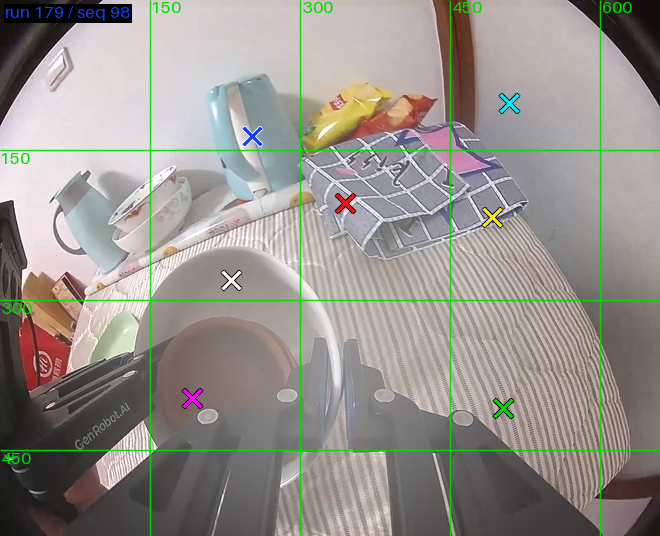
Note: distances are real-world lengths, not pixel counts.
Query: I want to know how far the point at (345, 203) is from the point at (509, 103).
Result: approximately 38.8 cm
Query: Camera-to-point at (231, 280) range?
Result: approximately 13.1 cm
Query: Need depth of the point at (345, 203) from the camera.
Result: approximately 25.9 cm
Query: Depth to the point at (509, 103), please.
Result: approximately 29.0 cm
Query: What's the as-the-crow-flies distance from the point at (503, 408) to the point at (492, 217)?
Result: approximately 21.8 cm
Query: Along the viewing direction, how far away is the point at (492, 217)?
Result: approximately 26.2 cm
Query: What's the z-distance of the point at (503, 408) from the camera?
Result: approximately 16.2 cm
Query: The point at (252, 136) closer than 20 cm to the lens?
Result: no
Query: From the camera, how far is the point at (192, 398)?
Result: approximately 10.3 cm
